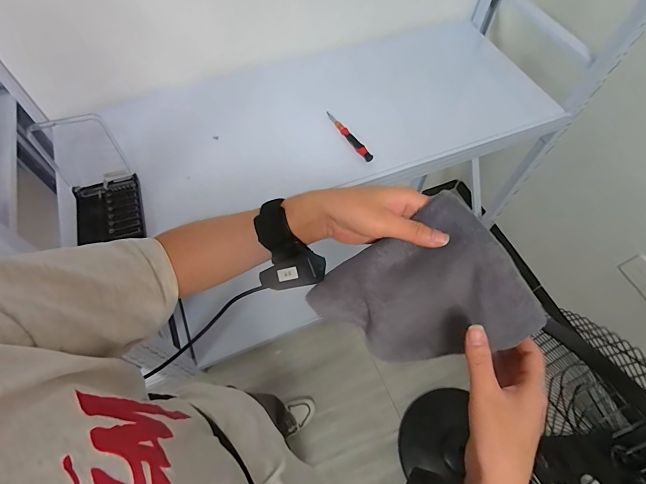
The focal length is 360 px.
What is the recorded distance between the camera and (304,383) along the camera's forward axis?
136.4 cm

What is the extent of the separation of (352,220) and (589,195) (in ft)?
4.26

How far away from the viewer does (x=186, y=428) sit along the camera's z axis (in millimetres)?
328

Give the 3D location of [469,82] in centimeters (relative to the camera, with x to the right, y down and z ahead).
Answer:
(43.2, -47.1, 106.7)

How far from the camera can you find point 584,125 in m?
1.24

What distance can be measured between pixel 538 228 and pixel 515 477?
1302 millimetres

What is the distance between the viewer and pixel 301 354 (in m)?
1.42

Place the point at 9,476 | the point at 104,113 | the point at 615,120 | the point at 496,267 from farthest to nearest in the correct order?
the point at 615,120 > the point at 104,113 > the point at 496,267 > the point at 9,476

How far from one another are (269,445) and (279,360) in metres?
0.95

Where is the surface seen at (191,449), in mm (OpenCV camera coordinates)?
(-112, 177, 309)

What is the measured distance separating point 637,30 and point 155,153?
0.97 m

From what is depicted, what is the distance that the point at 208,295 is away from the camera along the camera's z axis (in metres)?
1.32

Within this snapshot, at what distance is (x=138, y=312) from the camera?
13.60 inches

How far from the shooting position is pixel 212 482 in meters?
0.31

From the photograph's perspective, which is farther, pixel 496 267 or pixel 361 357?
pixel 361 357

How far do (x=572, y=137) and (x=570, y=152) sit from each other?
0.05 meters

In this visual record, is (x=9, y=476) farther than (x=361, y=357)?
No

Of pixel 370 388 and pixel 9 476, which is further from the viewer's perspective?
pixel 370 388

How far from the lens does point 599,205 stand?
4.072 feet

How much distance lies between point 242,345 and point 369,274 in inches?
41.23

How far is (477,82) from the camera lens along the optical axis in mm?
1065

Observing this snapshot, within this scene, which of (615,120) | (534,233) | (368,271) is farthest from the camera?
(534,233)

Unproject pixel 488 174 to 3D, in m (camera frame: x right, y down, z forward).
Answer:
(0.604, -0.247, 1.325)
